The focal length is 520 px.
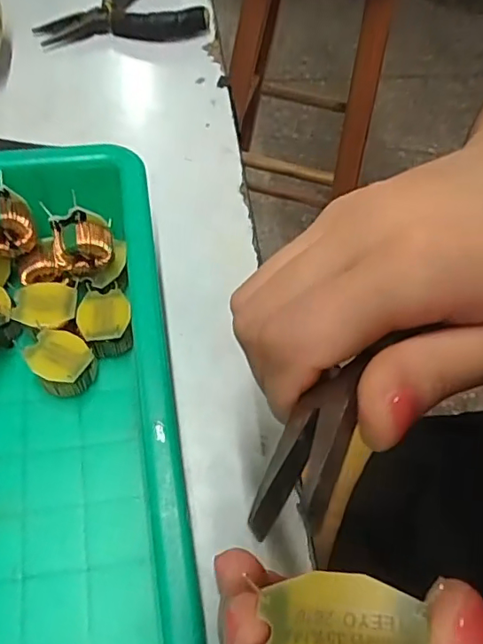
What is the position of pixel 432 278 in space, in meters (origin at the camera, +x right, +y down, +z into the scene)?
(0.045, -0.009, 0.132)

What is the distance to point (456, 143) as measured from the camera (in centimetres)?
178.0

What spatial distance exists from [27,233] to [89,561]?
0.154 meters

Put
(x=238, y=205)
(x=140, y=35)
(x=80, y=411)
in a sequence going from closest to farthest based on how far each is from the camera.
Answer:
(x=80, y=411) → (x=238, y=205) → (x=140, y=35)

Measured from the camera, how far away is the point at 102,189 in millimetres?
266

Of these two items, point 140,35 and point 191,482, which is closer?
point 191,482

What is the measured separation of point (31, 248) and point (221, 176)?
0.139 meters

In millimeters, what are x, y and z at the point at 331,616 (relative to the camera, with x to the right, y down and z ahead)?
(17, 55, 91)

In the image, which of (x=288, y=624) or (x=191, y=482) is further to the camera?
(x=191, y=482)

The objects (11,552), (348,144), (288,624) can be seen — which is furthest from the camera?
(348,144)

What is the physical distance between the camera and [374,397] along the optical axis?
0.397 ft

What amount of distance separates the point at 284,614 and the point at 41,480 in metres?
0.162

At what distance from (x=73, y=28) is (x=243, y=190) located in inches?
7.91

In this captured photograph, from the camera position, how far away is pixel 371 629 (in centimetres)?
8.9

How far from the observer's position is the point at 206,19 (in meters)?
0.440

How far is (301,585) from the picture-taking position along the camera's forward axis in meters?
0.097

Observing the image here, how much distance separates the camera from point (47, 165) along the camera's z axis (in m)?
0.255

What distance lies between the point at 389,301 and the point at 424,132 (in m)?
1.703

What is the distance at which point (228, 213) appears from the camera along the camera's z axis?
331 millimetres

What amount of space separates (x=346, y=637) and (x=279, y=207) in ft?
4.413

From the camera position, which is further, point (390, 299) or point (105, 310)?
point (105, 310)

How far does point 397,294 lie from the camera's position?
0.433ft

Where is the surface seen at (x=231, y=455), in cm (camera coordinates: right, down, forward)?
(-0.5, 6.2, 23.6)
